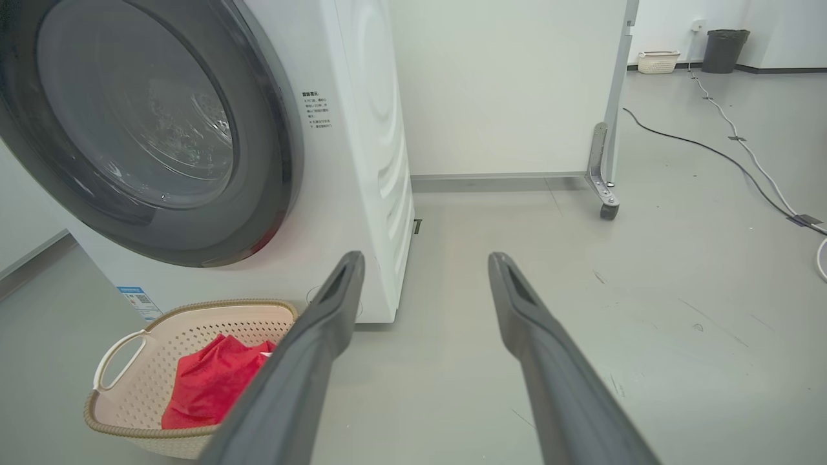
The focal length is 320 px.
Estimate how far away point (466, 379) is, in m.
0.54
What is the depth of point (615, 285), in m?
0.68
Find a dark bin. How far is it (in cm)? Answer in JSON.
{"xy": [723, 41], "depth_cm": 207.1}
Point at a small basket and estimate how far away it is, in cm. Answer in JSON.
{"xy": [658, 61], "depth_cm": 226.9}
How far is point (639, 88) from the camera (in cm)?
201.8
